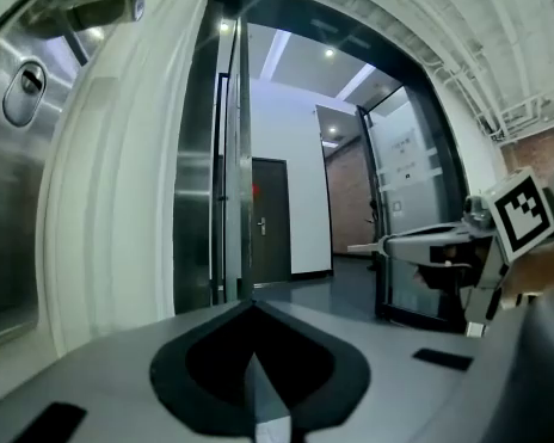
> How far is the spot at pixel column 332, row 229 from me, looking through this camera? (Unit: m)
3.67
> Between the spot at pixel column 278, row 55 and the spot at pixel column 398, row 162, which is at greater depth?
spot at pixel column 278, row 55
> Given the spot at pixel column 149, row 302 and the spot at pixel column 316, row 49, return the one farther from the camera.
spot at pixel column 316, row 49
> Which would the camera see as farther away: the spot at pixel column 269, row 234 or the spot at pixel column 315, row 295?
spot at pixel column 269, row 234
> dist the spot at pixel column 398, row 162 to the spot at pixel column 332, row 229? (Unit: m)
2.31
